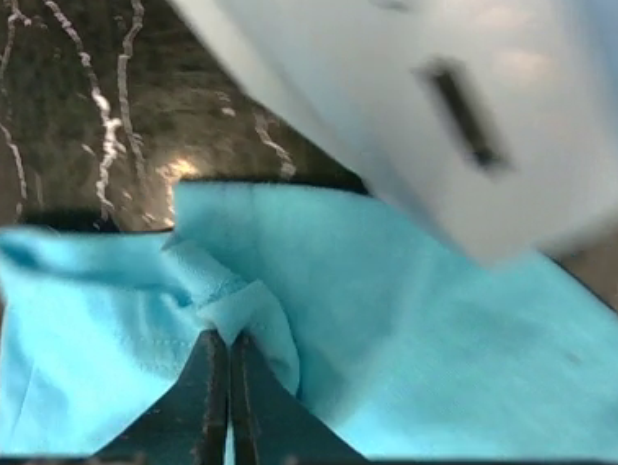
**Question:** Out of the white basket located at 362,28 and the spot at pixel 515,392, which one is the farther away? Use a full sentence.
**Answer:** Of the two, the white basket located at 362,28 and the spot at pixel 515,392, the farther is the spot at pixel 515,392.

